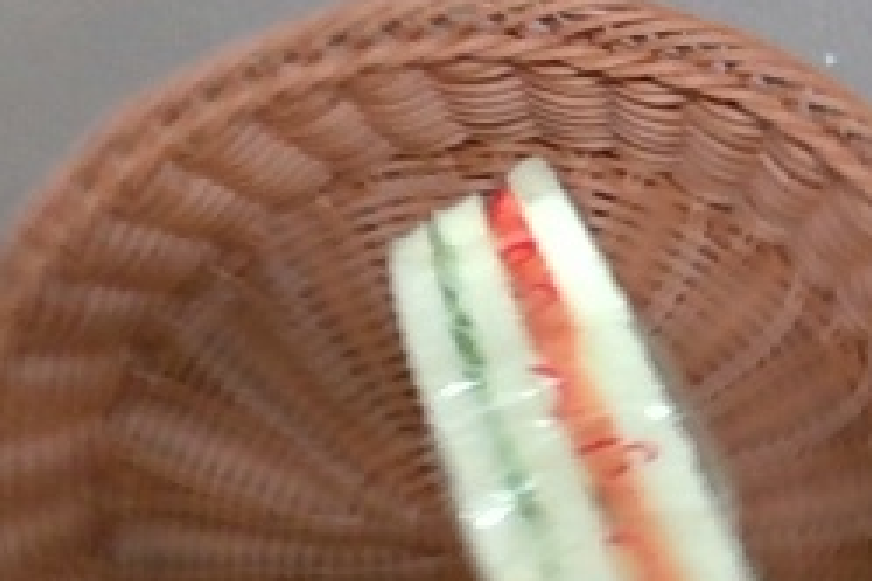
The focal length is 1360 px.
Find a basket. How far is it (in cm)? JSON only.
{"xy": [148, 439], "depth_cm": 37.0}
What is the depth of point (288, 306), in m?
0.364
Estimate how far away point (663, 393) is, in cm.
29.0
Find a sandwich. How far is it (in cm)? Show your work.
Position in the image: (586, 498)
Edge pixels: (474, 558), (699, 462)
Apparent size = √((699 − 474)² + (558 − 462)²) = 245 px
Physical size ≈ 5.1 cm
Distance from the camera = focal length × physical size / apparent size = 1360 × 5.1 / 245 = 28.3 cm
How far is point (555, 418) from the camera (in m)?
0.285
